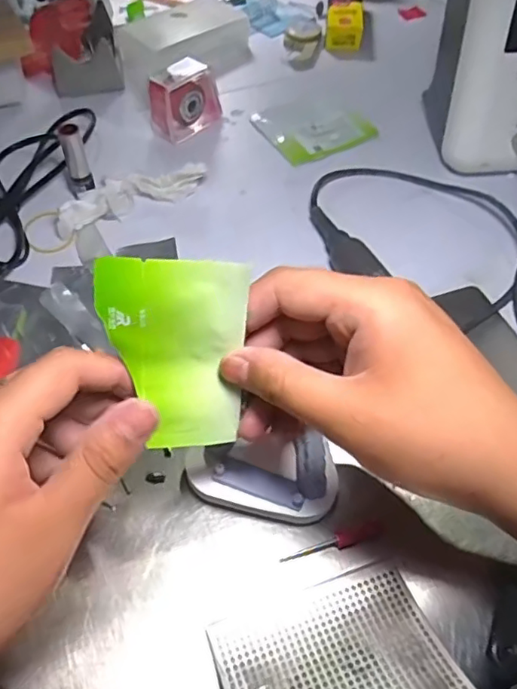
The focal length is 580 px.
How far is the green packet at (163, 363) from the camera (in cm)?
26.2
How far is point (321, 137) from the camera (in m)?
0.520
